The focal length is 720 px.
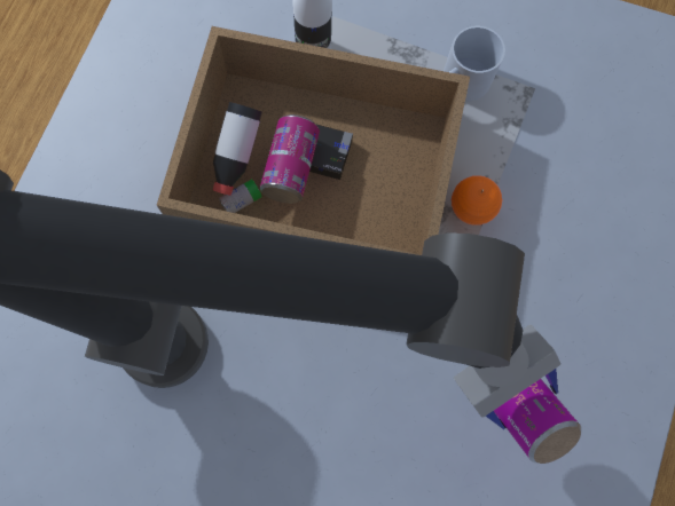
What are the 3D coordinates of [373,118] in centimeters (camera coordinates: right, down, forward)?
(5.8, -22.2, 119.1)

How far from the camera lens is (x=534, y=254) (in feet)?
3.74

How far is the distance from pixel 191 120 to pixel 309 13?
239 millimetres

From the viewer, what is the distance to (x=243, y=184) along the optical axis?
112.5cm

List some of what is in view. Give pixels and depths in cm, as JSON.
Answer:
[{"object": "can", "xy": [540, 424], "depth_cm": 87.8}, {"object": "battery", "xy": [241, 197], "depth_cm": 111.6}, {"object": "bottle", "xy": [235, 145], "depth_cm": 107.3}, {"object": "mug", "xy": [476, 56], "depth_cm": 121.4}]

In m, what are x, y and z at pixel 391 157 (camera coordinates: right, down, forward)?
(0.087, -0.155, 1.174)

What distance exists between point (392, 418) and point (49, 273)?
2.066ft

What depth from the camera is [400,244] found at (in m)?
1.14

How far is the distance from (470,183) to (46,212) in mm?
687

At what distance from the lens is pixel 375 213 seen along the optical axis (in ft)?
3.77

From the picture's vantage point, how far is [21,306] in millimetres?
668

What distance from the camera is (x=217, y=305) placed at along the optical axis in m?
0.64

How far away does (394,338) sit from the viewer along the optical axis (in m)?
1.10

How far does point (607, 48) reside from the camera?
1.24 meters

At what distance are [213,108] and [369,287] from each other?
2.016 ft
